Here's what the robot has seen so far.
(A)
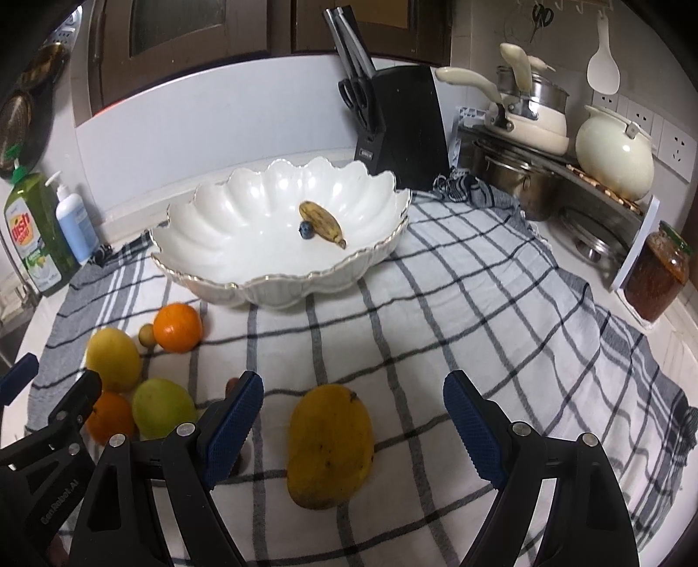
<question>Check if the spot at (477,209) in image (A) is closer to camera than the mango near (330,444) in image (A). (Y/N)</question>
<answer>N</answer>
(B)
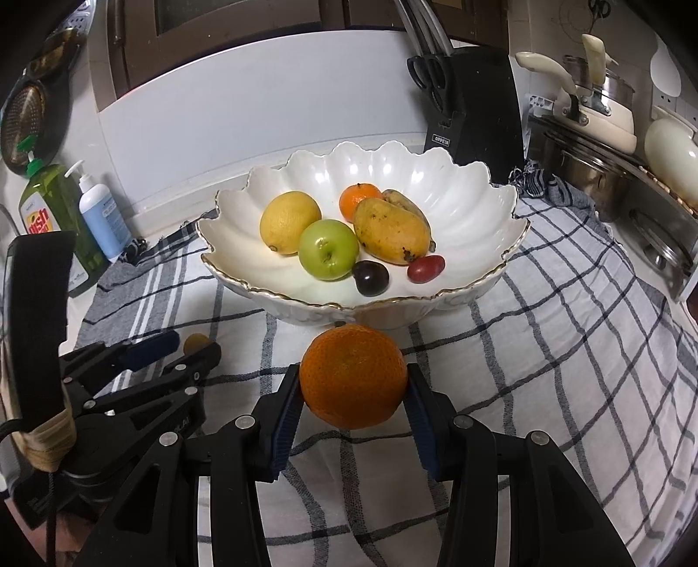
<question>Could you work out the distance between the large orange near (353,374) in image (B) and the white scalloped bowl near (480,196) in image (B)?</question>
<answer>about 0.235 m</answer>
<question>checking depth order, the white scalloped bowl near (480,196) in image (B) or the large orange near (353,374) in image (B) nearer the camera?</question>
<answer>the large orange</answer>
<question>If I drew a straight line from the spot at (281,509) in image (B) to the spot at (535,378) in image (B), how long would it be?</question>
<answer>about 0.185 m</answer>
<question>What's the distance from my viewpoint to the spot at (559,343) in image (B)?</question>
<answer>about 0.168 m</answer>
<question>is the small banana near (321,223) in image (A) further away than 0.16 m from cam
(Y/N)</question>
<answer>Y</answer>
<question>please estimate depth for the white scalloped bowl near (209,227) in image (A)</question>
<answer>about 0.311 m</answer>
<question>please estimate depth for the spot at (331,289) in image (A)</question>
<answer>about 0.212 m</answer>
